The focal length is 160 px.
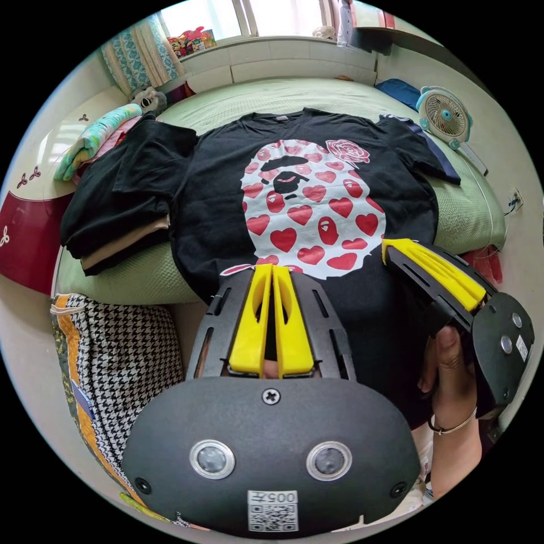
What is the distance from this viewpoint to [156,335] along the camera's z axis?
0.490 metres

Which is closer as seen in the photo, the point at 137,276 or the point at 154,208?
the point at 154,208

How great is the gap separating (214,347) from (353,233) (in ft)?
0.802

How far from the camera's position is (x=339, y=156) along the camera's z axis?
273 millimetres

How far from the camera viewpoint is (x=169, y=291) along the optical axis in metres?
0.284

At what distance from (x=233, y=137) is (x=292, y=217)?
31.1cm

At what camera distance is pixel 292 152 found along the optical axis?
28.5 cm

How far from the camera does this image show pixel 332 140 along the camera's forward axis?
288 millimetres

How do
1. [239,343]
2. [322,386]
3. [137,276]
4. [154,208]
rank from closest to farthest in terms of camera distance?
[322,386] < [239,343] < [154,208] < [137,276]

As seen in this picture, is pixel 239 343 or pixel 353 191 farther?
pixel 353 191

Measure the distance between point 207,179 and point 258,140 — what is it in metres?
0.167

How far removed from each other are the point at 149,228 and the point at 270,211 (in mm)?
222

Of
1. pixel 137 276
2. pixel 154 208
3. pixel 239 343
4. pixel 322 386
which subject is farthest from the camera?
pixel 137 276

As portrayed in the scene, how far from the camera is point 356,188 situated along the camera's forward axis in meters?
0.237

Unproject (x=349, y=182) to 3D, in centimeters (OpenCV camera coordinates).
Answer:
(13.6, -16.8, 24.2)

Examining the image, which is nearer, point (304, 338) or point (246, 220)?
point (304, 338)

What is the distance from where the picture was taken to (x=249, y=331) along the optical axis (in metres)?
0.075

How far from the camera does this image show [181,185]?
26.3cm

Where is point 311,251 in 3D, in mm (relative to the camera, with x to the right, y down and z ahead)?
(55, -36, 231)

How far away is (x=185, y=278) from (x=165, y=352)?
1.662 feet

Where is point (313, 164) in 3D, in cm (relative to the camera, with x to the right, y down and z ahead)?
(7.7, -22.2, 26.9)

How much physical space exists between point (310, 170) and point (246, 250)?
0.648 ft

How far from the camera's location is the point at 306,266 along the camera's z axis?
0.217 meters
